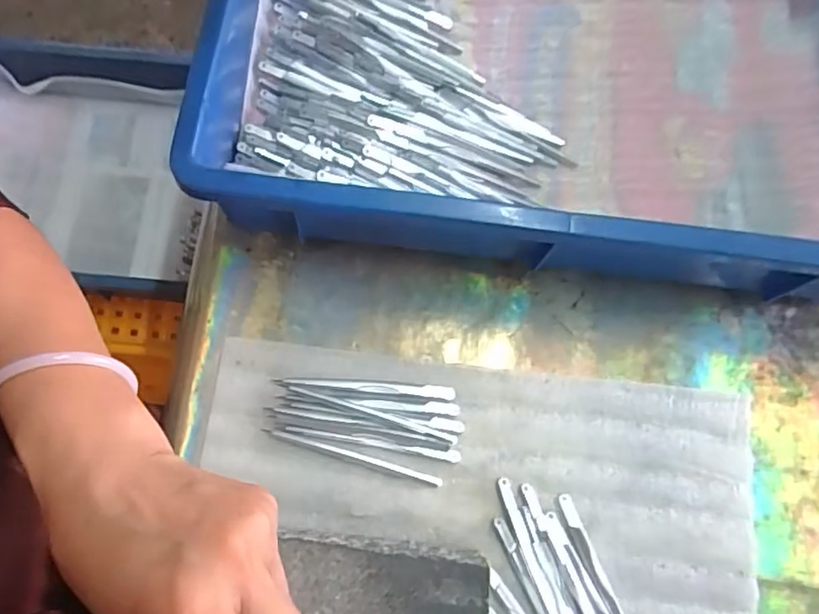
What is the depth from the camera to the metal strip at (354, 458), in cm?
35.2
